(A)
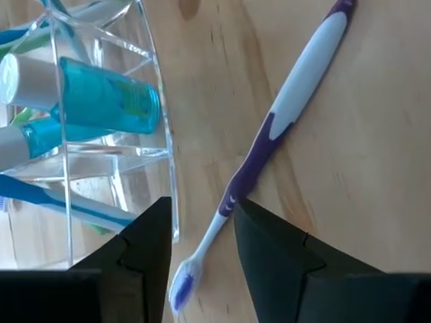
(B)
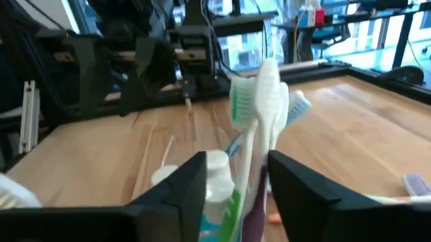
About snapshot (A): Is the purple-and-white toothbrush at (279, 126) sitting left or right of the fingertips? right
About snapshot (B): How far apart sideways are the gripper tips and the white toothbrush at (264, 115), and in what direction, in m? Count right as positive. 0.010
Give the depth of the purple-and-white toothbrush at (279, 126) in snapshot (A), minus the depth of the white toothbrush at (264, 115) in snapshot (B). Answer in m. 0.039
